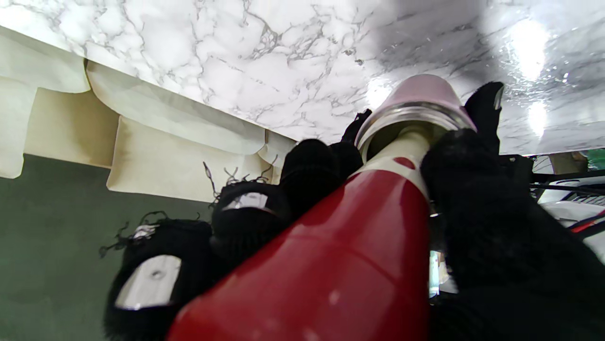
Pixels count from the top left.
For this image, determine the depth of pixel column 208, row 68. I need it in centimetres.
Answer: 36.5 cm
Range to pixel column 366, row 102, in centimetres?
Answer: 44.5 cm
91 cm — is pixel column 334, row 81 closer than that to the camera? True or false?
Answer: true
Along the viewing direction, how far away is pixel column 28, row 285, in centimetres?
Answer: 38.6 cm
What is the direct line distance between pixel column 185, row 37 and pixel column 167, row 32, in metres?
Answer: 0.019 m
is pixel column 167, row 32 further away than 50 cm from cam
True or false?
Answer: false
